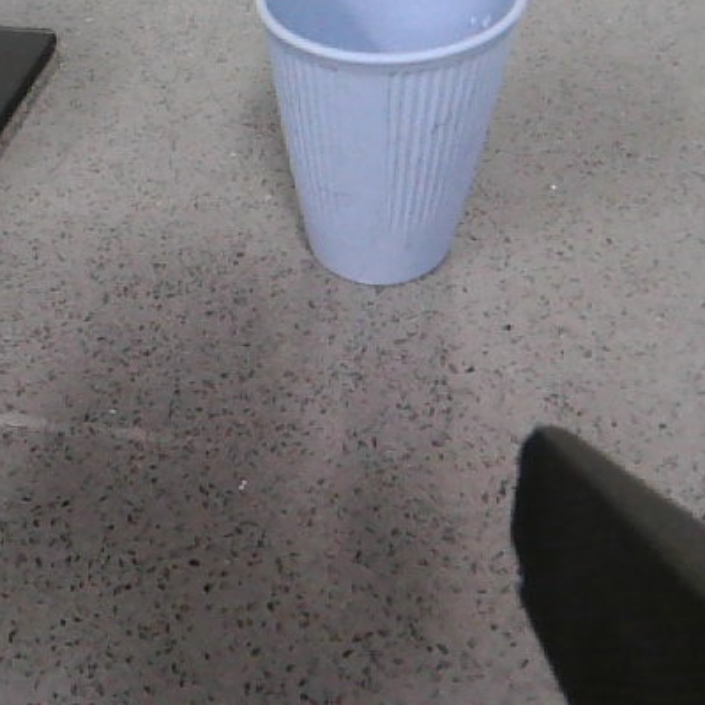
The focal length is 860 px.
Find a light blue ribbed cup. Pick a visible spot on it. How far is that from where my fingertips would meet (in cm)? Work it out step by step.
Where the fingertips would meet: pixel (264, 497), depth ≈ 11.7 cm
Light blue ribbed cup: pixel (387, 20), depth ≈ 31.6 cm
Forward = object depth − fingertip depth = 31.6 − 11.7 = 19.9 cm
Right of the fingertips ≈ 4.6 cm
Down from the fingertips ≈ -12.0 cm
Total distance = √(forward² + right² + down²) = √(19.9² + 4.6² + (-12.0)²) = 23.7 cm
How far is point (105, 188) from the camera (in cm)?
38.8
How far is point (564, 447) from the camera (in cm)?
10.4
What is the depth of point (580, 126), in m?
0.39
